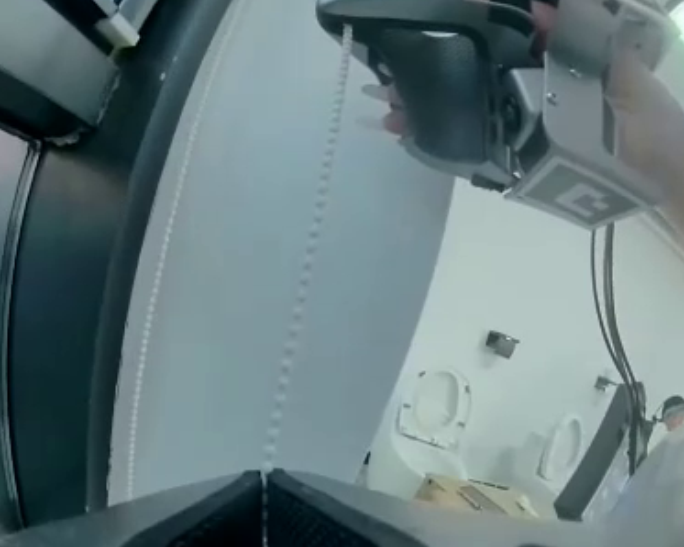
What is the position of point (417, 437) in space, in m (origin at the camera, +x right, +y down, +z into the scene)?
(0.458, 0.862, 1.383)

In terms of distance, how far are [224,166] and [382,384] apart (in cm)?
20.8

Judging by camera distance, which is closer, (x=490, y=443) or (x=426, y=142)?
(x=426, y=142)

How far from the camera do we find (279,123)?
0.21 m

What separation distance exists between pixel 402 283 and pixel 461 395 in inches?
60.60

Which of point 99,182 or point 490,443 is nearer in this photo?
point 99,182

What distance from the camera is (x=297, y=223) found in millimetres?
207

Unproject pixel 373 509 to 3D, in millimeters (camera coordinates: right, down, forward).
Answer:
(14, 69, 67)

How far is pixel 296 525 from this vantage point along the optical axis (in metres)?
0.07

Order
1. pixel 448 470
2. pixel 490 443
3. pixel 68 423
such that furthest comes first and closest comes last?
pixel 490 443 > pixel 448 470 > pixel 68 423

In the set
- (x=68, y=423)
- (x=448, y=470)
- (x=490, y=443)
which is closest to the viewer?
(x=68, y=423)

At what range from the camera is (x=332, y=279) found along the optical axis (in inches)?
8.05

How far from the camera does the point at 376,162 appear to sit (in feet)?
0.70

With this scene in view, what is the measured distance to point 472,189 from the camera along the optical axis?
1864 millimetres

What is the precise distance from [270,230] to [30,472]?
0.39 meters

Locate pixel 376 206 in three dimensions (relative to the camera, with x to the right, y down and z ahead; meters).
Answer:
(0.026, -0.048, 0.211)

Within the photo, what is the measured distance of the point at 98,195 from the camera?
164 mm

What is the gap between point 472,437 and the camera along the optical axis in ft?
5.49

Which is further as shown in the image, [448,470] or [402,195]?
[448,470]

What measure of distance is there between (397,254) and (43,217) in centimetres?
29.6

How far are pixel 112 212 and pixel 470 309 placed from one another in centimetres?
190.0

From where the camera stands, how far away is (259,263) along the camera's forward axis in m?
0.20

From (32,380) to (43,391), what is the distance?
1.8 cm
